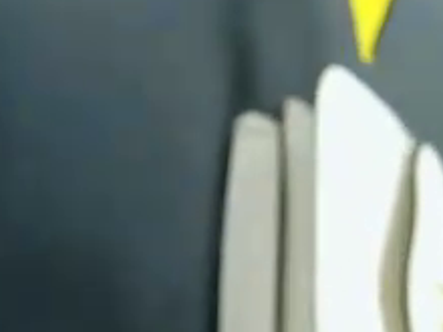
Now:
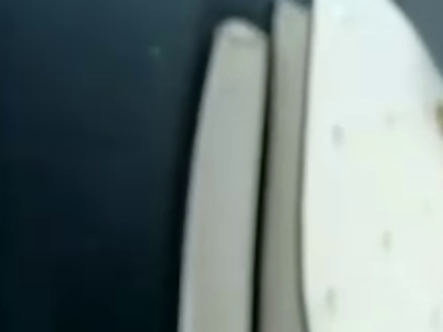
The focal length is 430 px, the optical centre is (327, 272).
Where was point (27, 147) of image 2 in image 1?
[102, 228]
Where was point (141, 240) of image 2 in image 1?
[189, 297]
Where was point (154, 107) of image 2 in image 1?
[193, 192]
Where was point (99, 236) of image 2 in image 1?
[159, 295]
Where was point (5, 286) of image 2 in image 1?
out of view
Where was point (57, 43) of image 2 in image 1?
[116, 139]
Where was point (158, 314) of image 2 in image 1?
out of view
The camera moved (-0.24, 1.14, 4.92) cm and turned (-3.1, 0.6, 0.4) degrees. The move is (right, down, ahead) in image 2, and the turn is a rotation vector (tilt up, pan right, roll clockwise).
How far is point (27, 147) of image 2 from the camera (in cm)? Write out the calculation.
Same point in image 1: (102, 228)
Lens distortion: too large to triangulate
Depth ≈ 9.7 cm
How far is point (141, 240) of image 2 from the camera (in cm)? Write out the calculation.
Same point in image 1: (189, 297)
Lens distortion: too large to triangulate
Depth ≈ 12.4 cm
